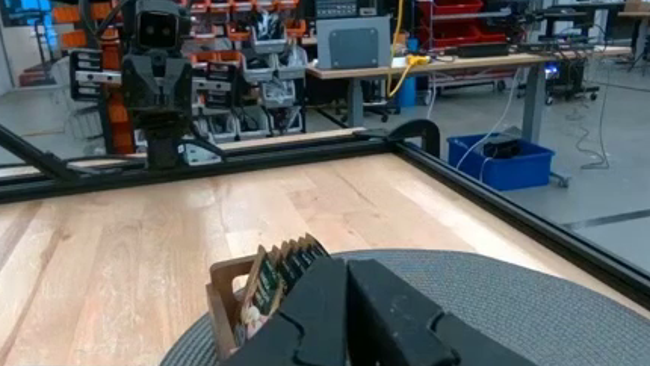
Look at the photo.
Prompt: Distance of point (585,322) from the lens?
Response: It's about 391 mm away.

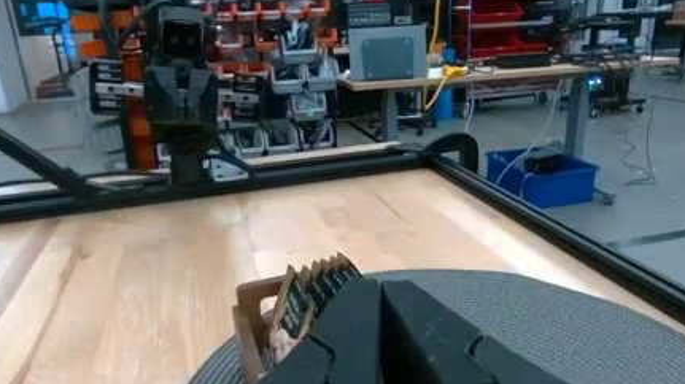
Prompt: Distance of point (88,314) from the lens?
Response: It's about 442 mm away.

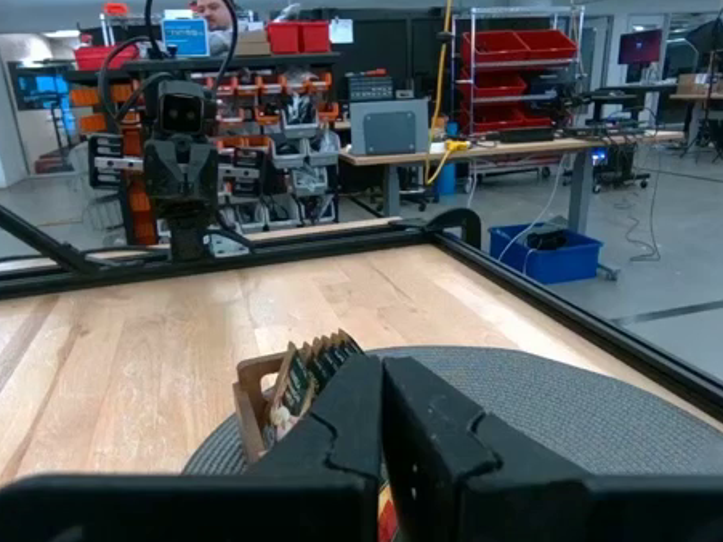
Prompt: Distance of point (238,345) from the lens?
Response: It's about 511 mm away.

